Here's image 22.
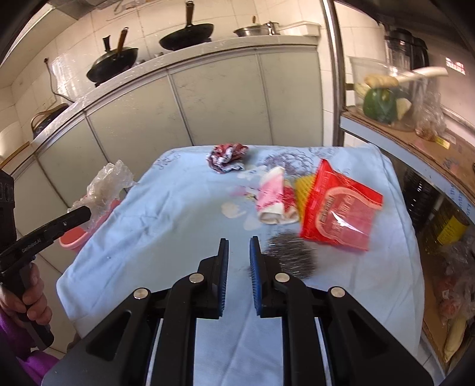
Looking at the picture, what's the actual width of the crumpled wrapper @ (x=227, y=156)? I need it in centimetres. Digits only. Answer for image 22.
6.7

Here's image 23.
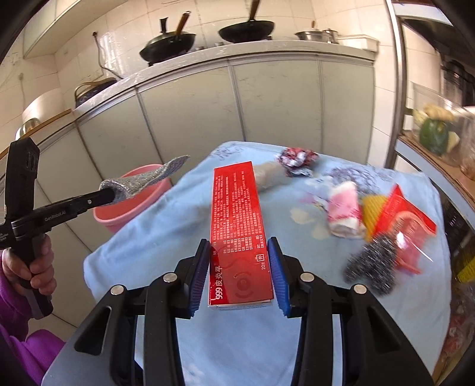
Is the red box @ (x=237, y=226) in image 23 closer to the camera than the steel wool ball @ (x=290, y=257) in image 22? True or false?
True.

